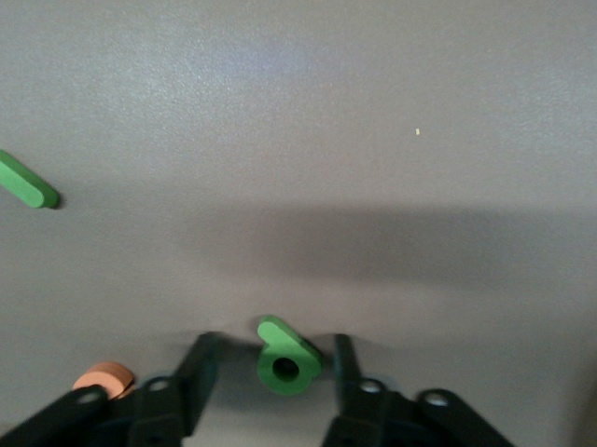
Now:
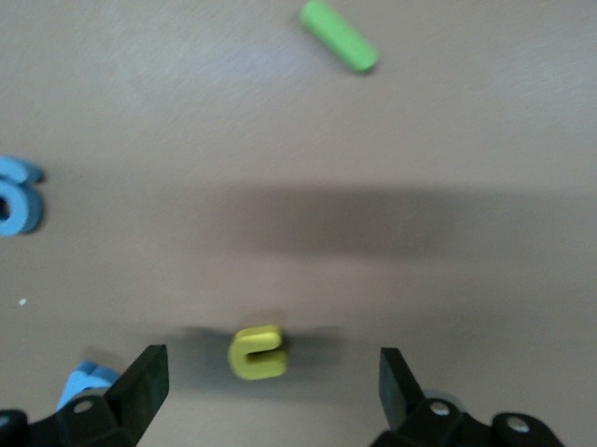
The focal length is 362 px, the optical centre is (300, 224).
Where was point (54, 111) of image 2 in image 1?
out of view
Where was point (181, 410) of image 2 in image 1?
out of view
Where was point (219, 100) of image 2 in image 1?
out of view
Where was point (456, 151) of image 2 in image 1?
[148, 280]
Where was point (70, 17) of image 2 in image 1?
out of view
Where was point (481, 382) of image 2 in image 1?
out of view
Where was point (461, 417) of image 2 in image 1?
on the gripper
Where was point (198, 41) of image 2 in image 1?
out of view
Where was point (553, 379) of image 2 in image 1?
out of view
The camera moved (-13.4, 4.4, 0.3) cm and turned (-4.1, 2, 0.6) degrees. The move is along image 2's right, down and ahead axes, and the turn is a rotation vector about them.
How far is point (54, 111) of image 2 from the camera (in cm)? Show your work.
Same point in image 1: out of view, so can't triangulate
Depth by eye: about 14.4 cm
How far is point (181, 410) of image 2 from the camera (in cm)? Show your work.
Same point in image 1: out of view, so can't triangulate
Depth by eye: about 17.6 cm
